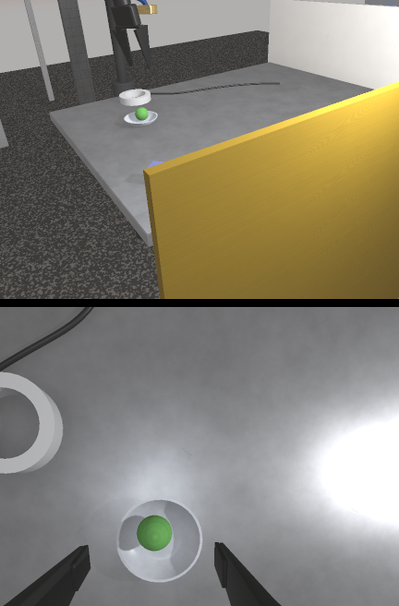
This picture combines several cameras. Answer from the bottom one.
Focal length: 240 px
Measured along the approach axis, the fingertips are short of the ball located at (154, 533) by twelve centimetres.
